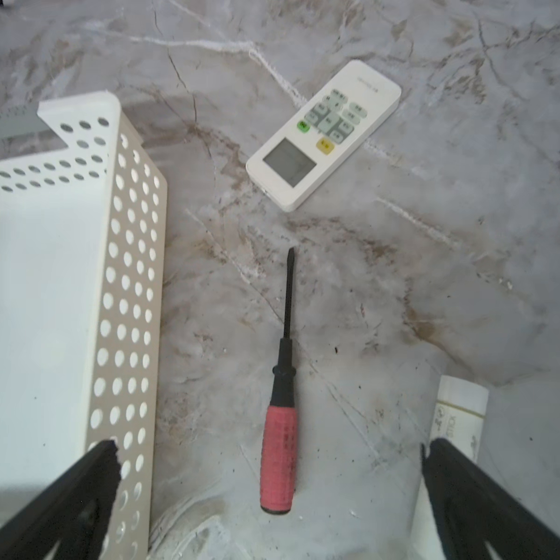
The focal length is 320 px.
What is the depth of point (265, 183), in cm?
24.7
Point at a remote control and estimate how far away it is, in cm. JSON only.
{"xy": [353, 103], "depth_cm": 25.0}
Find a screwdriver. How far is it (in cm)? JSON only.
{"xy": [281, 423], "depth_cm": 19.6}
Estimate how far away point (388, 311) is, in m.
0.221
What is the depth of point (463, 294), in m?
0.216
